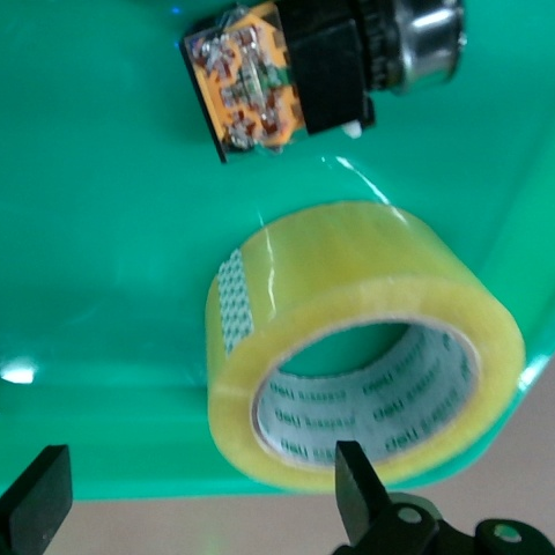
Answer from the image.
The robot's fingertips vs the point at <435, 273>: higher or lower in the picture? lower
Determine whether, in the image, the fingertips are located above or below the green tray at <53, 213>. below
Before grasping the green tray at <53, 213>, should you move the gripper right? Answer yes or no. no
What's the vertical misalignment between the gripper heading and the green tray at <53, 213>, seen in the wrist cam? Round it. 9 cm up
